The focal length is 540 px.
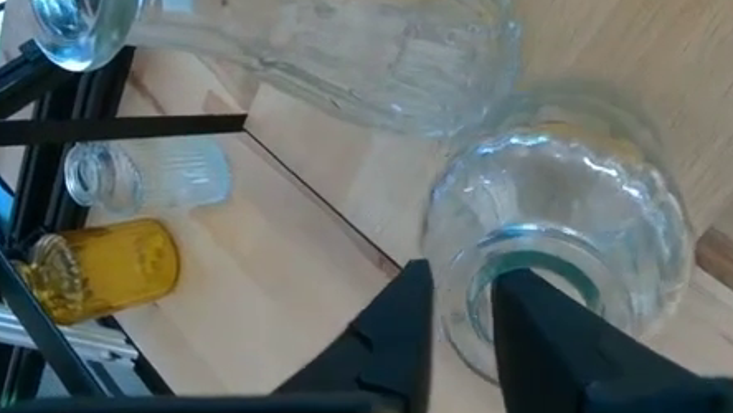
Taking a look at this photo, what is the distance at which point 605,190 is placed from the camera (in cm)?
11.6

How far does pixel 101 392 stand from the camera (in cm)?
13.5

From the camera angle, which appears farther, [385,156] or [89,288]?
[89,288]

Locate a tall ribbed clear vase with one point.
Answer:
(283, 7)

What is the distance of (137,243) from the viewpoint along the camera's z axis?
1.276 ft

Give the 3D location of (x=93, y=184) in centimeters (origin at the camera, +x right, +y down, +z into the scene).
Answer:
(-15.4, -1.3, 31.5)

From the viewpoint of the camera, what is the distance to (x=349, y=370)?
0.063m

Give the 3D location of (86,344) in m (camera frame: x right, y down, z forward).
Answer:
(-0.224, 0.110, 0.450)

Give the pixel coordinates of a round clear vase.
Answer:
(580, 223)

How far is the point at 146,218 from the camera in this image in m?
0.407

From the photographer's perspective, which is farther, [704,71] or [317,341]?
[317,341]

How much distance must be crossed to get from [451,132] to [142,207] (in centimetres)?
20.3

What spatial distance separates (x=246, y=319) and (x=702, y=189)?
0.961ft

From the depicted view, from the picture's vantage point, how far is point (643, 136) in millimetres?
171

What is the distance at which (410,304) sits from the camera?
0.270ft

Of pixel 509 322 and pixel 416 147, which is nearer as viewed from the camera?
pixel 509 322

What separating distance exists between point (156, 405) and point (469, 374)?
263 mm

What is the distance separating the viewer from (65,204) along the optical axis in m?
0.458

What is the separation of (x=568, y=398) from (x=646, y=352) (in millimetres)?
12
